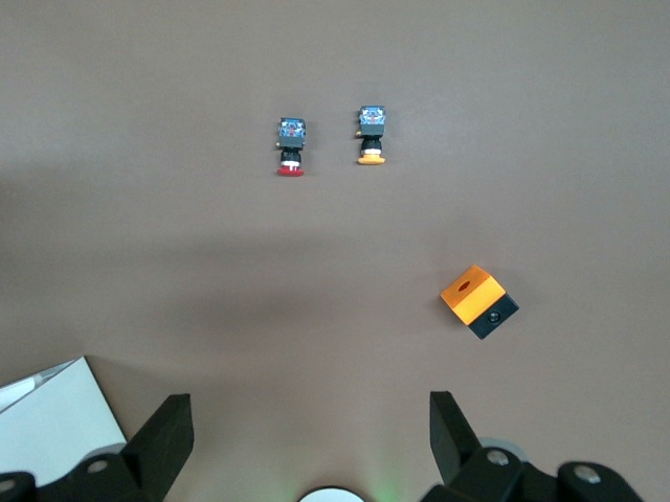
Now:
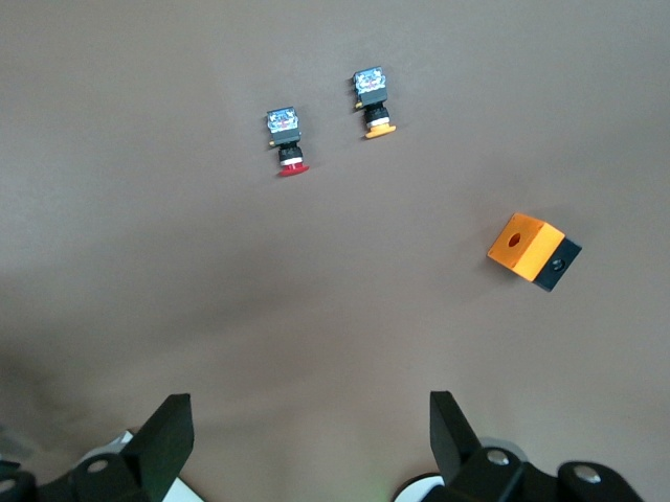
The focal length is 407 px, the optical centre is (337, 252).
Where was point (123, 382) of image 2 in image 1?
[92, 312]
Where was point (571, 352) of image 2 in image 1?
[497, 411]
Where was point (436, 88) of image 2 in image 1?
[428, 138]
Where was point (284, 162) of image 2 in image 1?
[283, 162]
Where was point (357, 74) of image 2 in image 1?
[363, 108]
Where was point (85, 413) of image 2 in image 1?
[51, 330]
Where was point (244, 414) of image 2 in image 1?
[187, 375]
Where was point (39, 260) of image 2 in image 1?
[59, 186]
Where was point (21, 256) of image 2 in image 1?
[47, 179]
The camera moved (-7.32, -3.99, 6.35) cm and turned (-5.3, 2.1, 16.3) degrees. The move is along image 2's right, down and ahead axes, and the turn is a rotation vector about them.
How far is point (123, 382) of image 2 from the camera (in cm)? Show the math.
Same point in image 1: (92, 312)
Lens distortion: small
With the camera's turn undone = (92, 312) rotated by (5.3, -2.1, -16.3) degrees = (98, 344)
Shift in y = 344 - 382 = -38 px
Pixels from centre = 344 - 252 = 92 px
Depth = (focal length × move down - pixels from centre × move ahead) / shift = (407 × (-3.99) - 92 × 6.35) / (-38) = (-1623.93 - 584.2) / (-38) = -2208.13 / (-38) = 58.1 cm
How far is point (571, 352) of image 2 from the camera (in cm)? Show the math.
Same point in image 1: (497, 411)
Lens distortion: small
With the camera's turn undone = (497, 411) rotated by (5.3, -2.1, -16.3) degrees = (508, 321)
Shift in x = 508 - 571 = -63 px
Pixels from centre = 508 - 337 = 171 px
Depth = (focal length × move right - pixels from centre × move ahead) / shift = (407 × (-7.32) - 171 × 6.35) / (-63) = (-2979.24 - 1085.85) / (-63) = -4065.09 / (-63) = 64.5 cm
